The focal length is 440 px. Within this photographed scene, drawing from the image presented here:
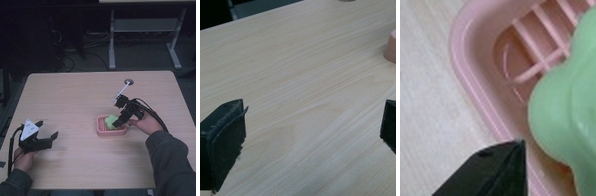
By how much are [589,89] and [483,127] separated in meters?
0.073

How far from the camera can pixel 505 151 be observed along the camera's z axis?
0.091 metres

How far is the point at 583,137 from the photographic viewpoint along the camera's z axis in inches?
4.44

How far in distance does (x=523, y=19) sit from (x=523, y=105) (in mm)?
32

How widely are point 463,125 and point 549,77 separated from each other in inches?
2.66

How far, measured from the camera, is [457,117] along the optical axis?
18.5 centimetres

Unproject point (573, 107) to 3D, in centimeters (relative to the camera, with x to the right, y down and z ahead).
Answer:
(2.0, 0.2, 11.5)

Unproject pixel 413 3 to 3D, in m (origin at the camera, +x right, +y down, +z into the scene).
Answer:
(-0.033, -0.039, 0.202)

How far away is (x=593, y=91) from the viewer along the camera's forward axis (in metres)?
0.114

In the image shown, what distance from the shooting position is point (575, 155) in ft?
0.376

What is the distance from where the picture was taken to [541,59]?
6.35 inches

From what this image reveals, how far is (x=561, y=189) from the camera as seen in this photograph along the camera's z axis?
13.2 cm

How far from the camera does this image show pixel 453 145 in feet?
0.601

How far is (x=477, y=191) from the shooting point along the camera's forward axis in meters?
0.077

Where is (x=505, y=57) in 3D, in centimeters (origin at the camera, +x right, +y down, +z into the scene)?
(0.3, -1.4, 16.0)
